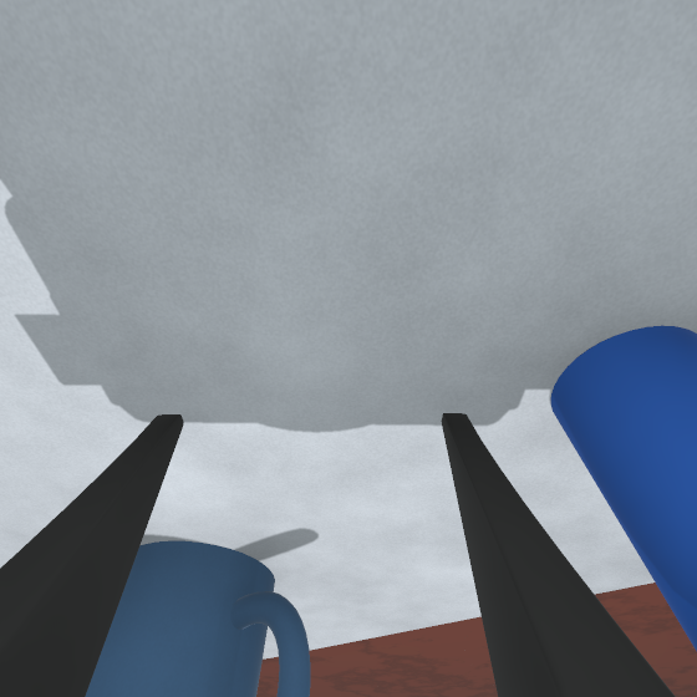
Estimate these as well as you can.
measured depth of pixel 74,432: 10.5 cm
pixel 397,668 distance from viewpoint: 27.2 cm
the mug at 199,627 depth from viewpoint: 12.6 cm
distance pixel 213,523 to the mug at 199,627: 3.4 cm
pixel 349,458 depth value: 11.0 cm
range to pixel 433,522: 13.3 cm
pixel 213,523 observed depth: 13.6 cm
